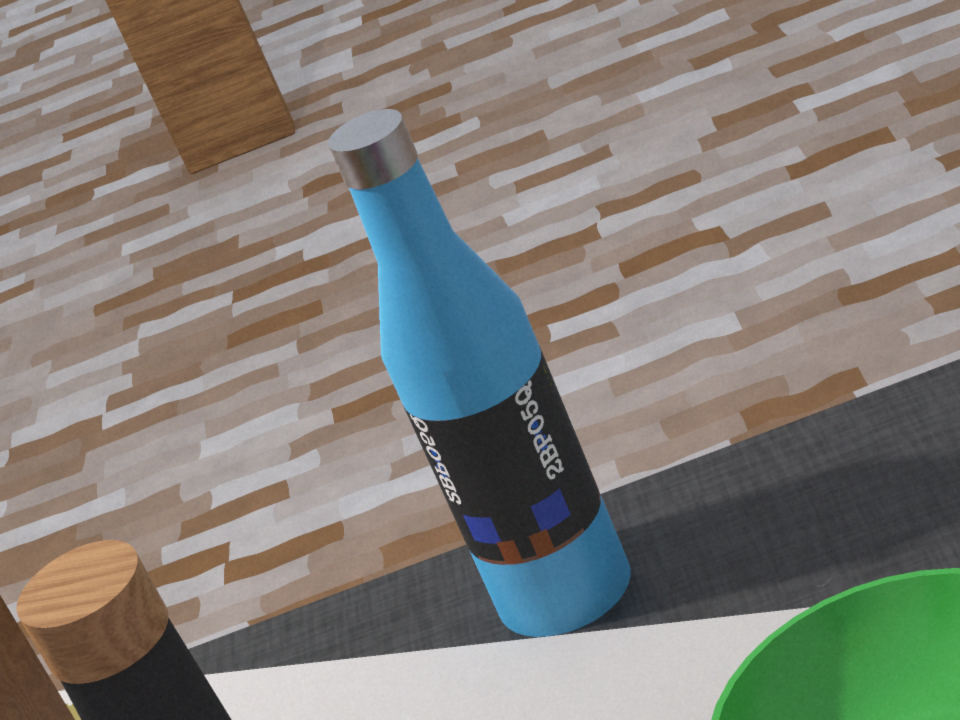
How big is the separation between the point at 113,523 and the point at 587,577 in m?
1.901

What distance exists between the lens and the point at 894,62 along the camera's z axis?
9.942 feet

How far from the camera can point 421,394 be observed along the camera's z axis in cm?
87.3

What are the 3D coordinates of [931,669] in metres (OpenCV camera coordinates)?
(0.166, 0.113, 0.817)

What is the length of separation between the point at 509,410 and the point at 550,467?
0.034 meters

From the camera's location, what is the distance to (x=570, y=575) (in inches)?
36.07

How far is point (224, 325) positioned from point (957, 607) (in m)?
2.342

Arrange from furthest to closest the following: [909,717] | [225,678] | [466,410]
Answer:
[225,678] > [466,410] > [909,717]

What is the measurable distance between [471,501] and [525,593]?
0.164ft

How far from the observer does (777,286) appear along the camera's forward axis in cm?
265.7

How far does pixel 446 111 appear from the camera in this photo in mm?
3427

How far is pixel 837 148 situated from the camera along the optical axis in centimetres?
288.7

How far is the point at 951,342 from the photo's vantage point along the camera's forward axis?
243.2cm

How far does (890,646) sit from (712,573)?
0.391 feet

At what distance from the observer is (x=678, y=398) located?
2.533 m

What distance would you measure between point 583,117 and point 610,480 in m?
0.927

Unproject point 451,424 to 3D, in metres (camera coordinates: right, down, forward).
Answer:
(-0.011, 0.025, 0.877)

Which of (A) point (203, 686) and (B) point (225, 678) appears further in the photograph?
(B) point (225, 678)

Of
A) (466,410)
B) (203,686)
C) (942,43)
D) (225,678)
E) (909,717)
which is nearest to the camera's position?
(203,686)

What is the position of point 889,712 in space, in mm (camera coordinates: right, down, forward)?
(150, 129, 815)

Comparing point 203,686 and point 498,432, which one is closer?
point 203,686

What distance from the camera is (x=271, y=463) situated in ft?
8.975

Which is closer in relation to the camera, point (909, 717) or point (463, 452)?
point (909, 717)
